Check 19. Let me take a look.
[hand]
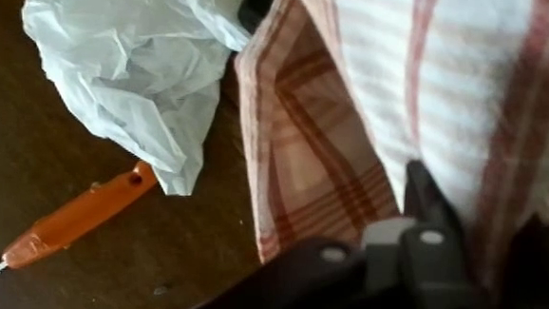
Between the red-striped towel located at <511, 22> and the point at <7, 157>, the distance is 0.302 m.
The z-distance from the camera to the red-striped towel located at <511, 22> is 0.119 m.
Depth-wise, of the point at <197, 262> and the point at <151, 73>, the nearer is the point at <151, 73>.
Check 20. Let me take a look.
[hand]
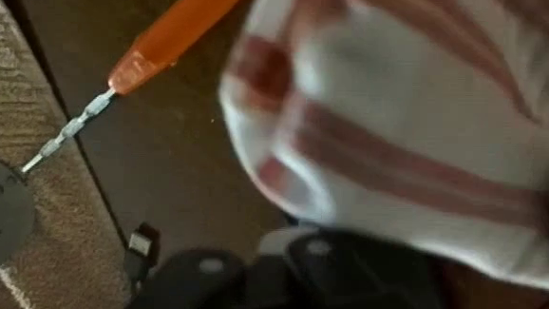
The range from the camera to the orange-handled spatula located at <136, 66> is 0.307 m.
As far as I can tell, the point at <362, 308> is 0.099 m from the camera.
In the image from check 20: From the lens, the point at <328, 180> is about 0.135 m away.
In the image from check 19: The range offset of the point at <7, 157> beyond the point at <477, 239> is 0.223 m.
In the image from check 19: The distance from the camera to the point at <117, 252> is 0.354 m.
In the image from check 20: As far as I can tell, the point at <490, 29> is 0.141 m from the camera.
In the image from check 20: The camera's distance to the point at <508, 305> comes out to 0.302 m.
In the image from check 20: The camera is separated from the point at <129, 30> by 0.321 m.
